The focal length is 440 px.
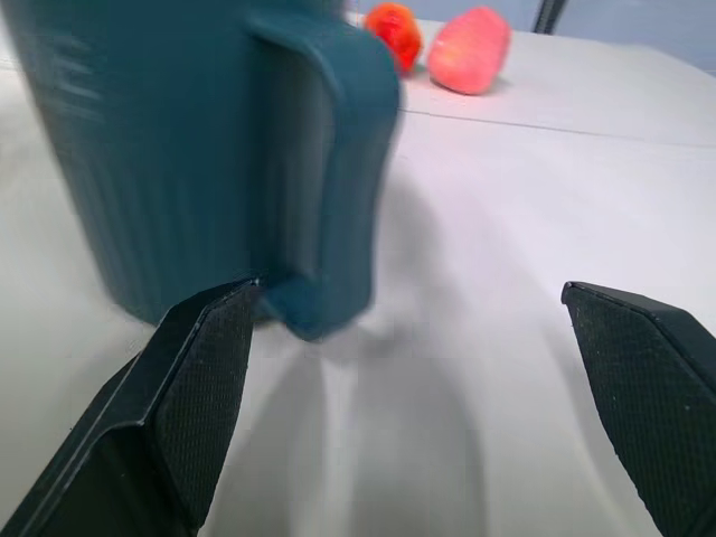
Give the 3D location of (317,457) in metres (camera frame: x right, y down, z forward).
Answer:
(-0.008, 0.046, 0.106)

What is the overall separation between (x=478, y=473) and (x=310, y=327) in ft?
0.182

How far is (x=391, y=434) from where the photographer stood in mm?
112

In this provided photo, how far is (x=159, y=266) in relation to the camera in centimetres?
11.3

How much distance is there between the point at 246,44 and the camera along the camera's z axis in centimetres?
8.2

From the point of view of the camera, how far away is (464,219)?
196 mm

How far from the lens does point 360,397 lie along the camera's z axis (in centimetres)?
12.0

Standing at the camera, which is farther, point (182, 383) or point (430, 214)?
point (430, 214)

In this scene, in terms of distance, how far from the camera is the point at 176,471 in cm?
6.1

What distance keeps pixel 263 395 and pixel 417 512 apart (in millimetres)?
47

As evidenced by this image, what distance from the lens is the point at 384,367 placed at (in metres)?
0.128

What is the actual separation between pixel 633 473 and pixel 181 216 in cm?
10.3

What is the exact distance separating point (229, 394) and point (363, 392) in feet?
0.164

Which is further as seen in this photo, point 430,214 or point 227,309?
point 430,214

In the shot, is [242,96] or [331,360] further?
[331,360]

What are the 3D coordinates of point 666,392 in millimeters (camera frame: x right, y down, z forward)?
(48, 19, 67)

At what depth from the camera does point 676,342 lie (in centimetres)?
6.7

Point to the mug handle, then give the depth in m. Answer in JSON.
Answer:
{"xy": [329, 170], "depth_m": 0.086}
